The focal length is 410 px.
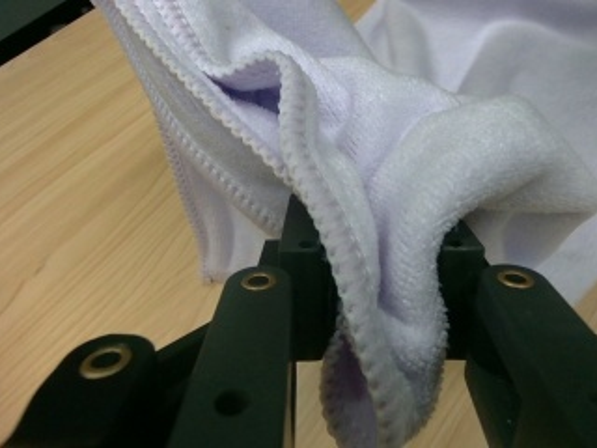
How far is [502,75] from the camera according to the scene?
0.24m

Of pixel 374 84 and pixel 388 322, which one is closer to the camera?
pixel 388 322

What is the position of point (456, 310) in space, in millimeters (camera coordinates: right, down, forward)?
(33, 18, 81)

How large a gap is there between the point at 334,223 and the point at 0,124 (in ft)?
1.17

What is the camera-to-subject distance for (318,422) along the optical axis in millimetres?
159

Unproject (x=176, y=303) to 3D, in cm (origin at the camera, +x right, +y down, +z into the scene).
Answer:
(-6.0, 3.9, 20.7)

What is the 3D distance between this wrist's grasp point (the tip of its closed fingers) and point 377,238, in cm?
2.3

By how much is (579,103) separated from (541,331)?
0.21 meters

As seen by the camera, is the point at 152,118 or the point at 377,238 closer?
the point at 377,238

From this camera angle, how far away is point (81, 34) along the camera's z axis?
39.3cm

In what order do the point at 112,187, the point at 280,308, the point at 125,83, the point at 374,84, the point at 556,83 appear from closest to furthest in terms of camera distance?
the point at 280,308 → the point at 374,84 → the point at 556,83 → the point at 112,187 → the point at 125,83

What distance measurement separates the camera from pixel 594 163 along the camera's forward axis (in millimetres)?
190

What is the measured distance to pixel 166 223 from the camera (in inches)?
9.35

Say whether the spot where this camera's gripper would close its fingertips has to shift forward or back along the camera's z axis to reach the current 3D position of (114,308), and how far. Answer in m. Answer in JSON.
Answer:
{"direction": "forward", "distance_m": 0.104}

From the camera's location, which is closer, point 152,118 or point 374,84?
point 374,84

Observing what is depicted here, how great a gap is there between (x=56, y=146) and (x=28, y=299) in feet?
0.41

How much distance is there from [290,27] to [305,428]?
6.38 inches

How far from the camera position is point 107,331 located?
0.680ft

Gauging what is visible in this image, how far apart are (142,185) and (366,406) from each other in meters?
0.22

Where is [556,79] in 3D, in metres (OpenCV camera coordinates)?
(0.154, -0.087, 0.227)

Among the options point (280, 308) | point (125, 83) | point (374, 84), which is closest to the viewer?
point (280, 308)

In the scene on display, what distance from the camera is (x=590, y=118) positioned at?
206 mm

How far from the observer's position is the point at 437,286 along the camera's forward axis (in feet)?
0.27

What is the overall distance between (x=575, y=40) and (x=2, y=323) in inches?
14.51

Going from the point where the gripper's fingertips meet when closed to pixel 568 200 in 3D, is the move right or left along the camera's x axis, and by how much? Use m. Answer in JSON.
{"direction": "right", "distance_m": 0.053}

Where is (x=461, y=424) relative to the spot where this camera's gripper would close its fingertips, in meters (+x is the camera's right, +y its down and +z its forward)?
(0.041, 0.073, 0.036)

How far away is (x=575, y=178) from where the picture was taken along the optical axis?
0.10 metres
